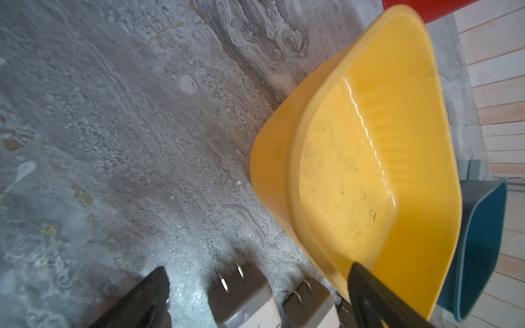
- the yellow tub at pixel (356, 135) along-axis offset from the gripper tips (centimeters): 12.6
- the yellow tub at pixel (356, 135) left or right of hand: right
